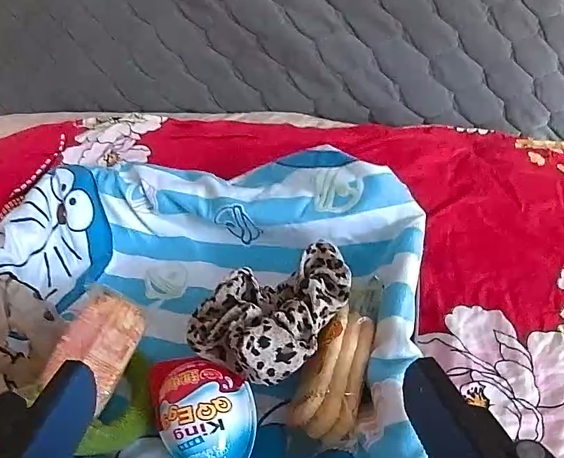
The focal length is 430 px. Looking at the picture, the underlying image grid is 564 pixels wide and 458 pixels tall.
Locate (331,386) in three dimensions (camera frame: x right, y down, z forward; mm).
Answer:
(25, 76, 198)

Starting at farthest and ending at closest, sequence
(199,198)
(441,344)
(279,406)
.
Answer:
(199,198) → (441,344) → (279,406)

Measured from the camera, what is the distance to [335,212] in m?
0.279

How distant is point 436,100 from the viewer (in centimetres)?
47.1

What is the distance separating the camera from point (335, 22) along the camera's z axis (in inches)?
17.42

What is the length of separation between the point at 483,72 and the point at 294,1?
0.760 feet

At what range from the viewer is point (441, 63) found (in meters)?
0.446

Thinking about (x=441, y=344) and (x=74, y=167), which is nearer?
(x=441, y=344)

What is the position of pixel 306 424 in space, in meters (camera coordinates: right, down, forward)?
(0.013, 0.096, 0.197)

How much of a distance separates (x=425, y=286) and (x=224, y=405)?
0.163 m

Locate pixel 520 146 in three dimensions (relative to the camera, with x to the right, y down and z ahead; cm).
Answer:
(24.7, -8.7, 38.9)

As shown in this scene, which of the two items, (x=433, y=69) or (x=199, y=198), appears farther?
(x=433, y=69)

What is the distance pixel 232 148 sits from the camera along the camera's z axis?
0.415 meters

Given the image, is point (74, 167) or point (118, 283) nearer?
point (118, 283)

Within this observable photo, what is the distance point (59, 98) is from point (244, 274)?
0.480 metres

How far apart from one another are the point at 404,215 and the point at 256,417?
15.2cm

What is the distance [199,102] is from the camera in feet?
1.732

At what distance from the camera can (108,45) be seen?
494 millimetres

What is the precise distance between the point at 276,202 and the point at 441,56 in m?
0.299

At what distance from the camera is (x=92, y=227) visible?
0.327 m

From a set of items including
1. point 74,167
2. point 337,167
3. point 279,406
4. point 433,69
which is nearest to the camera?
point 279,406

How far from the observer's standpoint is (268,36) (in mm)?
462

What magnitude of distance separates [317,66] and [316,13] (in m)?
0.064
